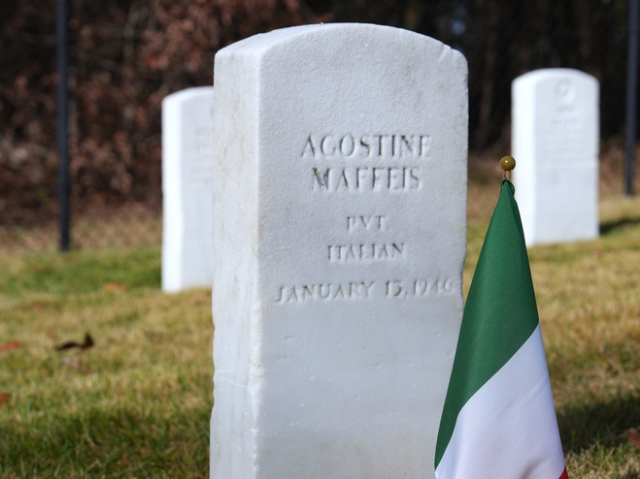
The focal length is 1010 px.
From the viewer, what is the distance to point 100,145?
38.5 ft

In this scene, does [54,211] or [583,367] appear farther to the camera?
[54,211]

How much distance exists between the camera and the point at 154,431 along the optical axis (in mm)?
3440

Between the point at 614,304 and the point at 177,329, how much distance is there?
2.17 metres

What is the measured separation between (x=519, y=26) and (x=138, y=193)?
5.46m

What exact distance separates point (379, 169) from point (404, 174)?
74 millimetres

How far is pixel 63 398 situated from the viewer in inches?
153

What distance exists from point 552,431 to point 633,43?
25.9ft

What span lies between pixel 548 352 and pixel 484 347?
6.46 feet

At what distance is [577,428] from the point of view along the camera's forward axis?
331 cm

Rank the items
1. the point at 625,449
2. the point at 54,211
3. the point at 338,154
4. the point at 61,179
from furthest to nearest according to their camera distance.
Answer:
the point at 54,211
the point at 61,179
the point at 625,449
the point at 338,154

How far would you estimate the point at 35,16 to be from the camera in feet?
40.2

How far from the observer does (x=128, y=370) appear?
14.1 ft

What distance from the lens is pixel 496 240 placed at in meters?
2.29

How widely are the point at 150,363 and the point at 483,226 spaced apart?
16.2 ft

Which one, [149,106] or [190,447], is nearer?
[190,447]

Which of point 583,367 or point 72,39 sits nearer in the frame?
point 583,367

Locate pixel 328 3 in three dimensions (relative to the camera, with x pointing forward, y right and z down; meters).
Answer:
(14.01, 0.12, -3.26)

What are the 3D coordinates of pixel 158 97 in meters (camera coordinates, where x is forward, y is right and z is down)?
(11.74, -1.86, -1.64)

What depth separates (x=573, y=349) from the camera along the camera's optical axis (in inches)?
164

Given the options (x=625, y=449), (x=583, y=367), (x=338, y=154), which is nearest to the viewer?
(x=338, y=154)

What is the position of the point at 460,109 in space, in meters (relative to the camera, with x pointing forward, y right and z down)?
(2.61, 0.36, -0.34)

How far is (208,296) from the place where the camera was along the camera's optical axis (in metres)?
6.11
